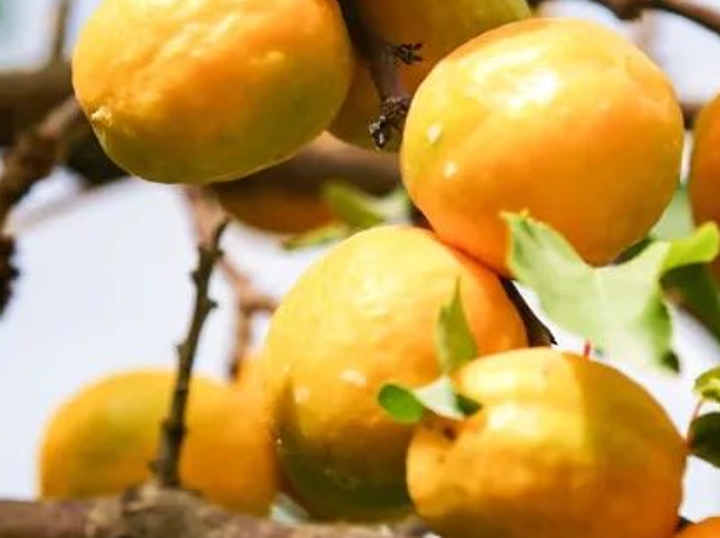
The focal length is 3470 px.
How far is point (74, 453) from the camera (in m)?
0.652
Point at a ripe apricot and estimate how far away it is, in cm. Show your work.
Location: (363, 354)
Edges: (302, 500), (429, 234)
Size in pixels = √((429 − 302)² + (500 − 234)²) = 295 px
Physical size ≈ 4.3 cm
Distance from the camera = focal length × physical size ÷ size in pixels = 3470 × 4.3 ÷ 295 = 50.6 cm
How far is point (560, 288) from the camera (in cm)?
48.1
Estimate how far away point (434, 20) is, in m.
0.544
